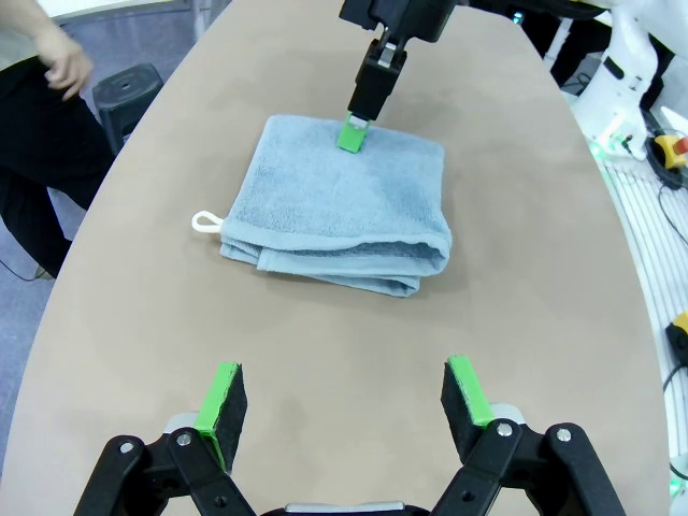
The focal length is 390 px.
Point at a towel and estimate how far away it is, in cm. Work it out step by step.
Pixel: (324, 212)
Edges: (242, 184), (446, 223)
Apparent size = sqrt((446 - 242)^2 + (223 - 184)^2) = 208 px
Physical size: about 19.2 cm
Distance from the camera = focal length * physical size / apparent size = 390 * 19.2 / 208 = 36.0 cm
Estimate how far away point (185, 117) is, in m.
0.408
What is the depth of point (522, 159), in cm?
42.5
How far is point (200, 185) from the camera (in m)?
0.356
